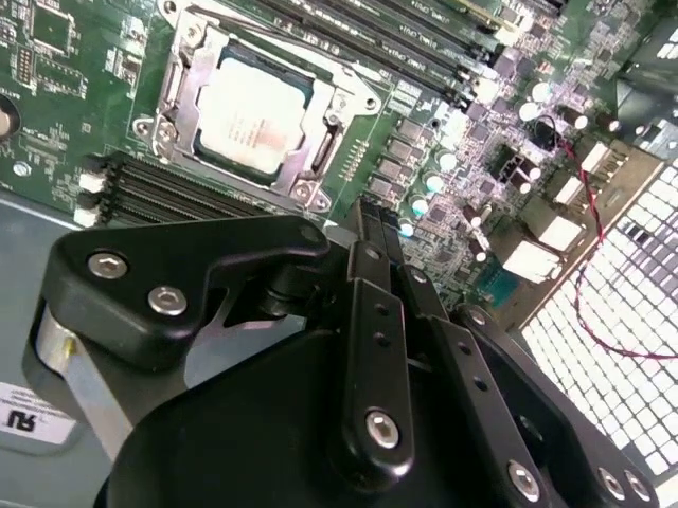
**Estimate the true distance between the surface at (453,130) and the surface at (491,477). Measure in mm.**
168mm.

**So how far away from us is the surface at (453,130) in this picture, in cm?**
20.0cm.

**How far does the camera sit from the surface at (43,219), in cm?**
21.7cm.

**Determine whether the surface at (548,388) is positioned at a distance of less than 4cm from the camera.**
No.

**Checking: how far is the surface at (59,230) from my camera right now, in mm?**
216mm.

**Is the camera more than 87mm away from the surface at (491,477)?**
No.

